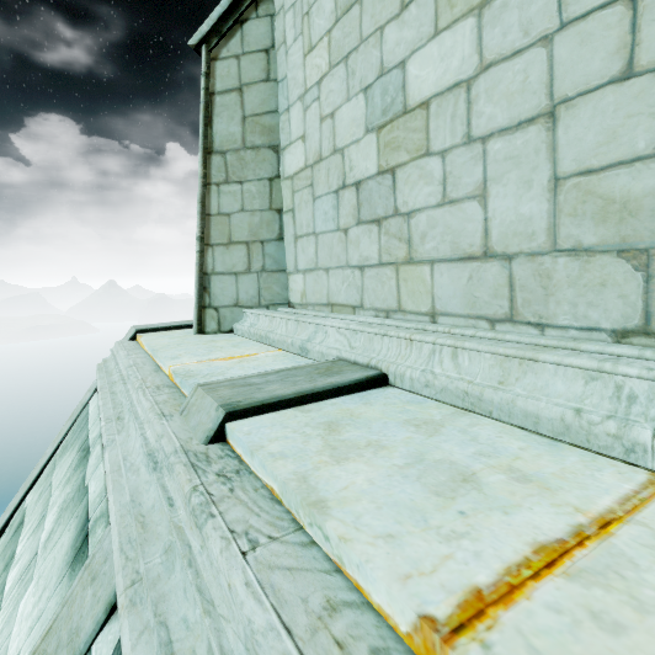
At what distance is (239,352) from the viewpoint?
3.60m

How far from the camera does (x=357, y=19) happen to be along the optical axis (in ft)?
9.86

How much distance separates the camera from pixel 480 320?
2399 mm

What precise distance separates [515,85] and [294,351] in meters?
2.39

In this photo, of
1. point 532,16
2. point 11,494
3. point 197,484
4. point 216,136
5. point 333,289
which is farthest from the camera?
point 11,494

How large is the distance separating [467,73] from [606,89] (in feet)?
2.70

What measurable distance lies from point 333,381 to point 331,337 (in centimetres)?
82

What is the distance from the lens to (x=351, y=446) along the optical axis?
5.19 ft

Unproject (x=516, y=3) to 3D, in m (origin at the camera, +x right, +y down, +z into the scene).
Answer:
(0.97, -1.67, 1.96)

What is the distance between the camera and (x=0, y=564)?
3.86 metres

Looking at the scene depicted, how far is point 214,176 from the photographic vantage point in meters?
4.58

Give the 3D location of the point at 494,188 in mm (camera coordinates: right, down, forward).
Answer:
(933, -785, 2207)

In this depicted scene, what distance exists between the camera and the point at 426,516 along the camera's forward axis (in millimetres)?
1129

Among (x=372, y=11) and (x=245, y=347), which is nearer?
(x=372, y=11)

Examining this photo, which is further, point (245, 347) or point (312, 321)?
point (245, 347)

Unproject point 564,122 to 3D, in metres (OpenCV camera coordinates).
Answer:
(1.12, -0.98, 1.86)

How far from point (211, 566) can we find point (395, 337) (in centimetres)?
161

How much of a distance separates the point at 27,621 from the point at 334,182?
12.4 feet

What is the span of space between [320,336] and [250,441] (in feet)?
5.25

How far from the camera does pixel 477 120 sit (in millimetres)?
2245

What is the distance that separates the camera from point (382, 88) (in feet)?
9.38

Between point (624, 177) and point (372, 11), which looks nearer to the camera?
point (624, 177)

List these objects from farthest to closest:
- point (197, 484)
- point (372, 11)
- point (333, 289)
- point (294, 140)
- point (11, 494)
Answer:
point (11, 494), point (294, 140), point (333, 289), point (372, 11), point (197, 484)
